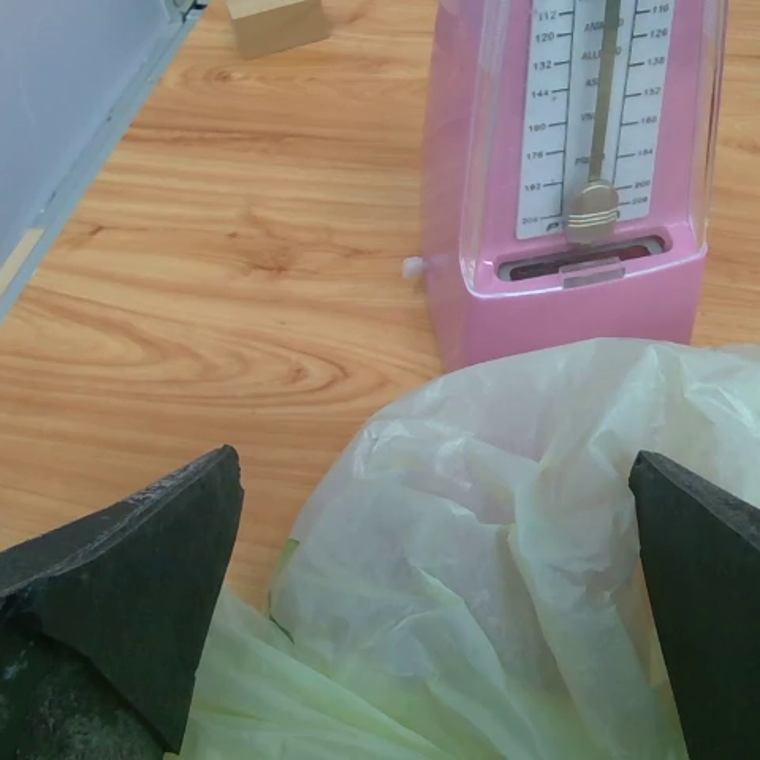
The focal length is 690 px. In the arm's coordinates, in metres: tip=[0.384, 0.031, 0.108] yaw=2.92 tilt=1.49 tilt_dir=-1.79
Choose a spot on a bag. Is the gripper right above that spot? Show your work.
Bag: at (551, 523)
Where the gripper would land: (441, 495)
Error right in the picture ~ 0.025 m
Error up in the picture ~ -0.010 m
Picture right, in the arm's axes = (cos(yaw), sin(yaw)) = (cos(2.92), sin(2.92)) = (-0.976, 0.220)
Picture up, in the arm's axes = (-sin(yaw), cos(yaw)) = (-0.220, -0.976)
Move = error right * picture right + error up * picture up = 0.025 * (-0.976, 0.220) + (-0.010) * (-0.220, -0.976) = (-0.022, 0.015) m
Target = tip + move = (0.384, 0.031) + (-0.022, 0.015) = (0.362, 0.046) m
Length of the move = sqrt((-0.022)**2 + 0.015**2) = 0.027 m
Lined up (within 0.02 m)? 0.027 >= 0.02, so no
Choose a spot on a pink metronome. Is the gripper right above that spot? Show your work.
Pink metronome: at (583, 174)
Where the gripper would land: (441, 495)
Error right in the picture ~ 0.042 m
Error up in the picture ~ 0.090 m
Picture right, in the arm's axes = (cos(yaw), sin(yaw)) = (cos(2.92), sin(2.92)) = (-0.976, 0.220)
Picture up, in the arm's axes = (-sin(yaw), cos(yaw)) = (-0.220, -0.976)
Move = error right * picture right + error up * picture up = 0.042 * (-0.976, 0.220) + 0.090 * (-0.220, -0.976) = (-0.061, -0.079) m
Target = tip + move = (0.384, 0.031) + (-0.061, -0.079) = (0.323, -0.048) m
Length of the move = sqrt((-0.061)**2 + (-0.079)**2) = 0.100 m
Lined up (within 0.02 m)? 0.100 >= 0.02, so no
